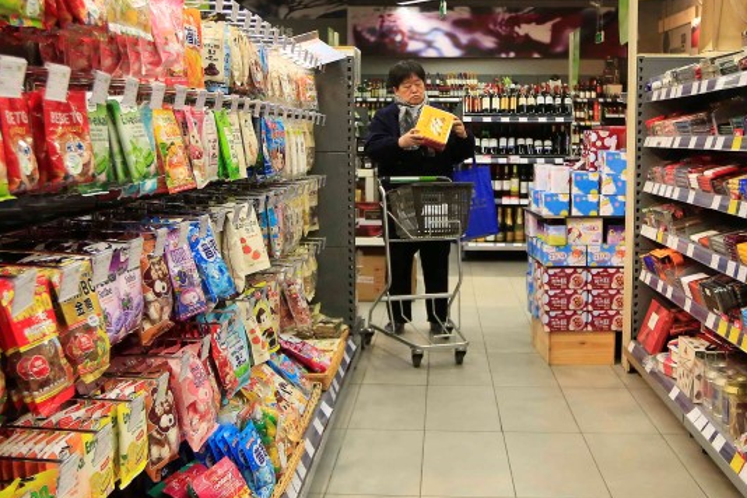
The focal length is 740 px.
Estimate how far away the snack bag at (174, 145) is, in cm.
196.0
